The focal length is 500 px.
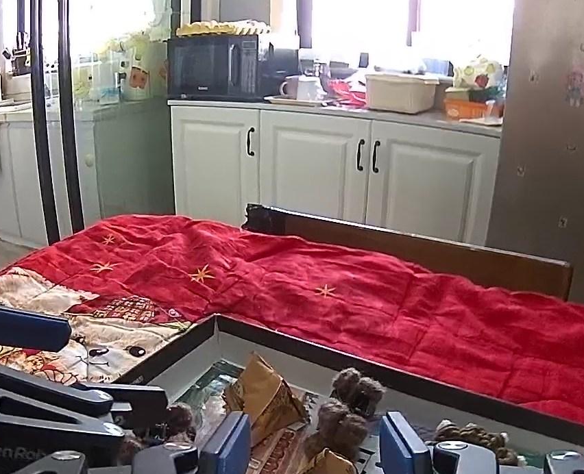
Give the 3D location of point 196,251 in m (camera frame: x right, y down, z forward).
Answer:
(-0.111, 0.016, 0.586)

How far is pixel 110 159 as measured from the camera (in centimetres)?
207.8

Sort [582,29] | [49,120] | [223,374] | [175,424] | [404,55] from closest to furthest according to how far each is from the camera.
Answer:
[175,424] < [223,374] < [582,29] < [49,120] < [404,55]

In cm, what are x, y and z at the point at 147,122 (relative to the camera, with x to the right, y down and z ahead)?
(-63.6, -51.4, 217.0)

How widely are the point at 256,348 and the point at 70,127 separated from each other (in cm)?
171.2

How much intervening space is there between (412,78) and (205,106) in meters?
0.830

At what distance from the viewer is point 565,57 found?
3.503 feet

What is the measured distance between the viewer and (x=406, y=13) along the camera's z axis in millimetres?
2005

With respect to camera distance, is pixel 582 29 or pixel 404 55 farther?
pixel 404 55

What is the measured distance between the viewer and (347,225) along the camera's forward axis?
71.5 cm

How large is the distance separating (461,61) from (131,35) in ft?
4.477

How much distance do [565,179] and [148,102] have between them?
1.704 meters

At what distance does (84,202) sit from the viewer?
2.018m

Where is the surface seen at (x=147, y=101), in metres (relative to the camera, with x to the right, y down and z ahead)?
(-0.633, -0.608, 2.140)

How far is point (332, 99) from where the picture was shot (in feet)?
6.306

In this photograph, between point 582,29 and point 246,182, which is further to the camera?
point 246,182

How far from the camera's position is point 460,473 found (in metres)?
0.079

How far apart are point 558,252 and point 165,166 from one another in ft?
5.655

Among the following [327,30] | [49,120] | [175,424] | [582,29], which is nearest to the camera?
[175,424]

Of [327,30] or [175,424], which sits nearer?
[175,424]

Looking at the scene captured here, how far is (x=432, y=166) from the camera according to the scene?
168.0 centimetres

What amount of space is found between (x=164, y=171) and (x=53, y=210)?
2.015ft

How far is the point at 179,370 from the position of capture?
1.170ft
